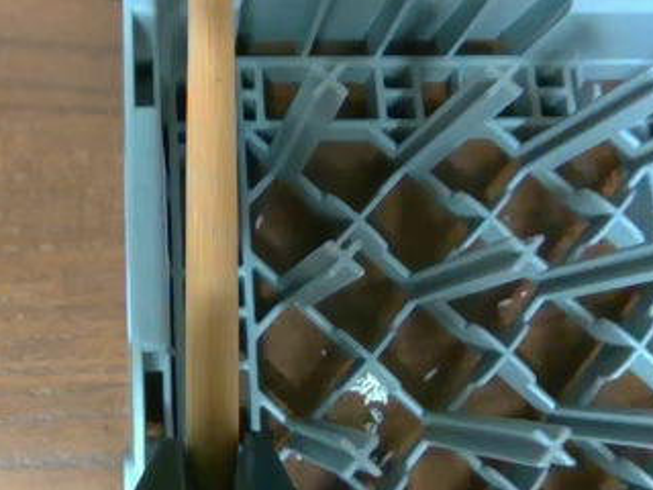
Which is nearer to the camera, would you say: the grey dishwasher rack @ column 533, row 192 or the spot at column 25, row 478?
the spot at column 25, row 478
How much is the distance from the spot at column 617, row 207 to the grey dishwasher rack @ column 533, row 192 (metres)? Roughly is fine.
0.03 m
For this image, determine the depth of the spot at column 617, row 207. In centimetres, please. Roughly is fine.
29 cm
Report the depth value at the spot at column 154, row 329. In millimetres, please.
164 mm
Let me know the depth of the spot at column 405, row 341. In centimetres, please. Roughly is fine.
28 cm
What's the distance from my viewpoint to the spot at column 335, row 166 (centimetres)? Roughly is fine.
28 cm
